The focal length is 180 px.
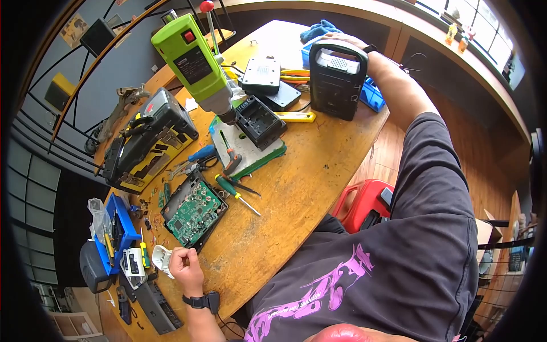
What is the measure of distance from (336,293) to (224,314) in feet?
1.170

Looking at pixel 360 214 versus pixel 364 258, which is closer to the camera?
pixel 364 258

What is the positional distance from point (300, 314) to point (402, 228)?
21.0 cm

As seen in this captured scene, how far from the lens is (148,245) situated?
0.473 m

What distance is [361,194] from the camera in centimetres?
70.5

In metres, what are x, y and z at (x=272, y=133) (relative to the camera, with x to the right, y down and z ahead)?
(-0.006, -0.101, 0.439)

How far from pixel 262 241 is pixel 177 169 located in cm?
37.0

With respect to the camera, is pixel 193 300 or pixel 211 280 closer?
pixel 193 300

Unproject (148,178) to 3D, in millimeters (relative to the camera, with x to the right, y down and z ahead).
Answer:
(-458, 19, 514)

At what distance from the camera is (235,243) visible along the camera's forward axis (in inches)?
17.04

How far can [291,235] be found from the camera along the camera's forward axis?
420mm

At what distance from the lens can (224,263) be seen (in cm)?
42.1

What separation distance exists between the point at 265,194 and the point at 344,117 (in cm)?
31.4

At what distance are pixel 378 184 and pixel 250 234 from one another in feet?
1.892

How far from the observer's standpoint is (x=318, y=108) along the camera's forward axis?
48.4 centimetres

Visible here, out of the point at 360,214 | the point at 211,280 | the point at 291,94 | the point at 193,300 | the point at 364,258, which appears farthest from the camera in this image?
the point at 360,214

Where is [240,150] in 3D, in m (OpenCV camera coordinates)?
(-0.095, -0.063, 0.474)

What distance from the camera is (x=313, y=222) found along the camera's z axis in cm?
42.1

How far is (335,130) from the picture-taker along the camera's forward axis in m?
0.477

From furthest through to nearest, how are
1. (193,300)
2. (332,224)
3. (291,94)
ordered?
(332,224)
(291,94)
(193,300)

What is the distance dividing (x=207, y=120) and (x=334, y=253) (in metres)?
0.569

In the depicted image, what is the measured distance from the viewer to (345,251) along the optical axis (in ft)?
1.164
